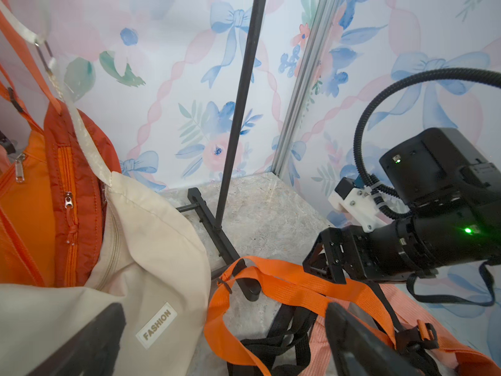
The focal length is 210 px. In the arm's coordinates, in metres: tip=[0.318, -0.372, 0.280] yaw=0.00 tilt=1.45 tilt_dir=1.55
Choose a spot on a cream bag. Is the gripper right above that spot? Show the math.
Cream bag: at (140, 260)
Spot straight below the gripper: below the picture
Error right in the picture ≈ -0.102 m
Error up in the picture ≈ 0.160 m
Picture right, in the arm's axes = (cos(yaw), sin(yaw)) = (cos(0.00), sin(0.00)) = (1.000, 0.000)
Picture up, in the arm's axes = (-sin(yaw), cos(yaw)) = (0.000, 1.000)
Move = error right × picture right + error up × picture up = -0.102 × (1.000, 0.000) + 0.160 × (0.000, 1.000) = (-0.102, 0.160) m
Target = tip + move = (0.318, -0.372) + (-0.102, 0.160) = (0.216, -0.212) m
Distance to move = √((-0.102)² + 0.160²) = 0.190 m
Lined up (within 0.02 m)? 0.190 ≥ 0.02, so no
